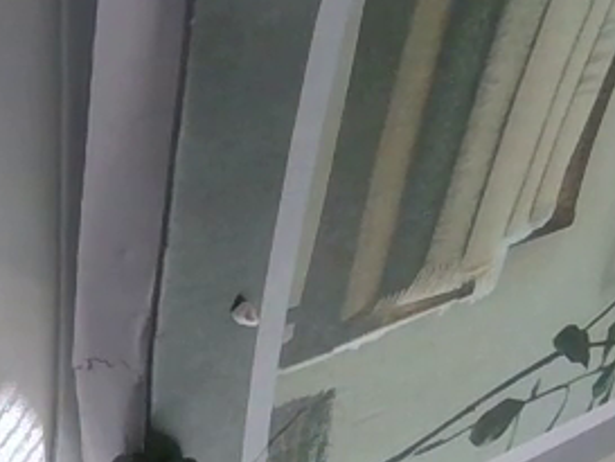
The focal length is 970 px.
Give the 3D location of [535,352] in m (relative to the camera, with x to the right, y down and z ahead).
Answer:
(0.043, 0.024, 0.192)

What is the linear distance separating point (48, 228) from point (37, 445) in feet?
0.151

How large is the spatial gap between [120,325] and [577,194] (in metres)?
0.087

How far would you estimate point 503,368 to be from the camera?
0.187 metres

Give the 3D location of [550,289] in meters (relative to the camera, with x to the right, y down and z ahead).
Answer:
(0.044, 0.011, 0.186)

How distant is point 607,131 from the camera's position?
17.4 centimetres

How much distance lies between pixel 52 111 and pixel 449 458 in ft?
0.340

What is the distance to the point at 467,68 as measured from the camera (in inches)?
5.62

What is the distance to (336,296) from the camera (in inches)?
5.85

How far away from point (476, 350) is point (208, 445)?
0.189ft

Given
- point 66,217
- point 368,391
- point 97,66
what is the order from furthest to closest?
1. point 368,391
2. point 66,217
3. point 97,66

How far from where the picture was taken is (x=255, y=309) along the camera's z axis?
13.8 centimetres

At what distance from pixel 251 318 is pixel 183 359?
0.012m

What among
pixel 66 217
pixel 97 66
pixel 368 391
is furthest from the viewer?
pixel 368 391

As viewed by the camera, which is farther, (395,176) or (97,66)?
(395,176)

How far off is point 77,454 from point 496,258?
0.271 ft

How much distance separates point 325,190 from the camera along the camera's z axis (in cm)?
13.7

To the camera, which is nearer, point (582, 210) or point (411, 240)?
point (411, 240)

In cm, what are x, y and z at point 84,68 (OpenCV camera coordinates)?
(-2.9, -2.1, 12.7)

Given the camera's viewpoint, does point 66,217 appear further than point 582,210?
No

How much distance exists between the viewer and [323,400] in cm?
15.8

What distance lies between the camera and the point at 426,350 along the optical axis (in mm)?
169

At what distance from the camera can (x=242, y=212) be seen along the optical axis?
12.9cm
